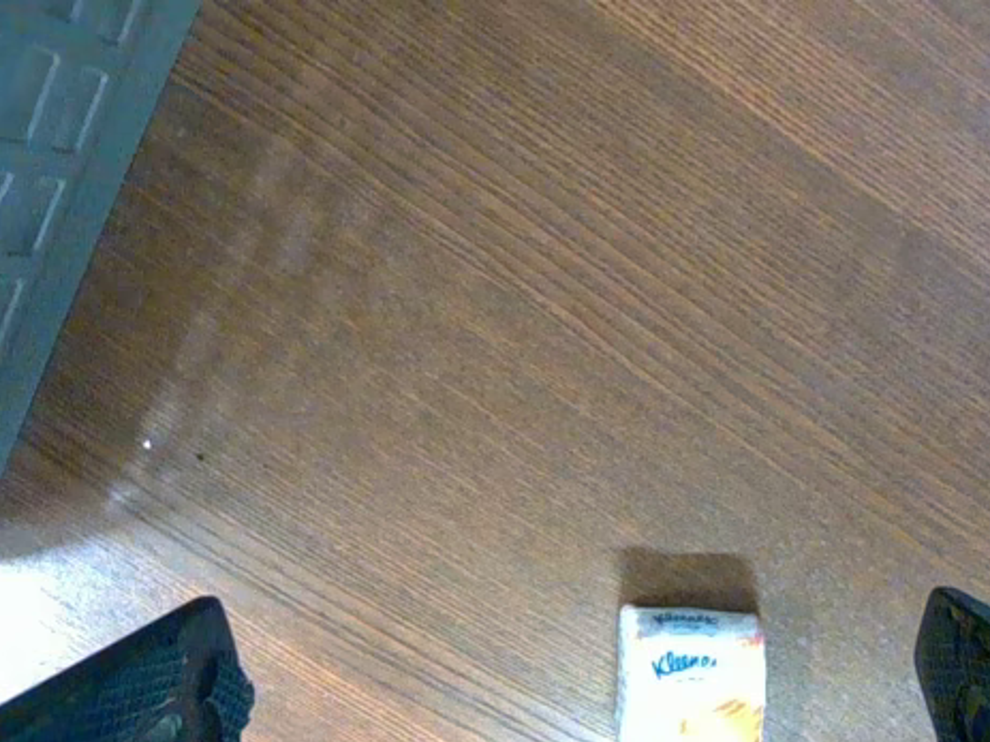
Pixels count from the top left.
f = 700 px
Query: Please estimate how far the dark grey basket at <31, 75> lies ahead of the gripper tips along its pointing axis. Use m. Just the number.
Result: 0.141
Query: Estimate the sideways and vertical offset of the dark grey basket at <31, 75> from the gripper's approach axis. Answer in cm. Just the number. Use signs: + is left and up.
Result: (15.5, 6.5)
